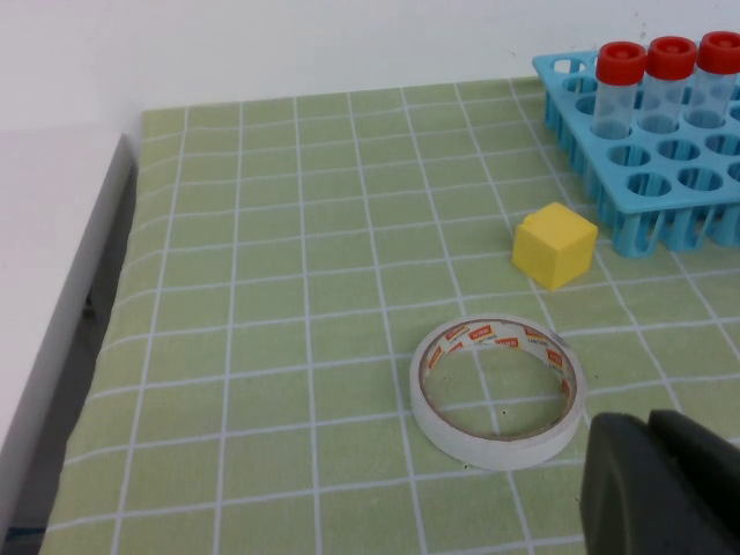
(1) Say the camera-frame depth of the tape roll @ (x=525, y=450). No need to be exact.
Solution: About 36cm.
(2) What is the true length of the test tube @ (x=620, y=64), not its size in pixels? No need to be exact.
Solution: About 6cm.
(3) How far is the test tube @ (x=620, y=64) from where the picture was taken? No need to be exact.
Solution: About 46cm.
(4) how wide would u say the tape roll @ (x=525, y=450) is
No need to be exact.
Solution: About 9cm.
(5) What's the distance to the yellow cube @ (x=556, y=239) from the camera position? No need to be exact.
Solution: About 45cm.
